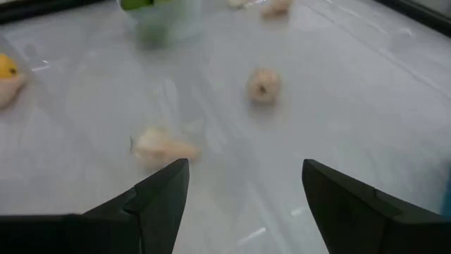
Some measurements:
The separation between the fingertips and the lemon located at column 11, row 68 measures 39.6 cm.
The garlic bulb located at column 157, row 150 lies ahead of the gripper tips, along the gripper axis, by 10.2 cm.
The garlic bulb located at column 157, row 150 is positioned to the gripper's left.
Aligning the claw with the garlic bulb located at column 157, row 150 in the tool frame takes 7.8 cm to the left and 4.1 cm down.
